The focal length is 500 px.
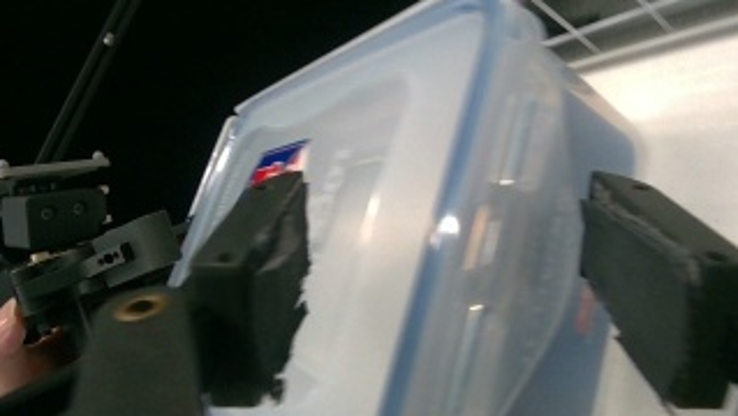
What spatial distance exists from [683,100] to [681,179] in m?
0.06

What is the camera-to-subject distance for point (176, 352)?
0.214 ft

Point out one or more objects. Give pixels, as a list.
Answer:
- box [436,250]

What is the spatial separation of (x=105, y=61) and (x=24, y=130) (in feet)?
0.66

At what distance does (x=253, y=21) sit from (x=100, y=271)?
107.1cm

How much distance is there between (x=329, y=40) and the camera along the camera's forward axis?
4.252ft

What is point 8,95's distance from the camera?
988mm

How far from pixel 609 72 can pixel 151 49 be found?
97.4 centimetres

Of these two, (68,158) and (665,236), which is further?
(68,158)

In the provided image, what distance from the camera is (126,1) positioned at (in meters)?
1.04

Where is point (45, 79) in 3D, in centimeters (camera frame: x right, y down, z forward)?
(-62.9, -25.2, 100.8)

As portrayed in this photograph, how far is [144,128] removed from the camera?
1097mm

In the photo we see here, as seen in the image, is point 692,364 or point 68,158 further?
point 68,158

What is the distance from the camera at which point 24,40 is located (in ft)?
3.23

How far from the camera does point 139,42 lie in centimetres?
107.3

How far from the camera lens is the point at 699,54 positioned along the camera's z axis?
348mm

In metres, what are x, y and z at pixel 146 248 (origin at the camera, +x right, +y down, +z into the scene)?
(-0.097, 0.017, 0.229)

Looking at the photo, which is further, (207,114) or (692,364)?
(207,114)
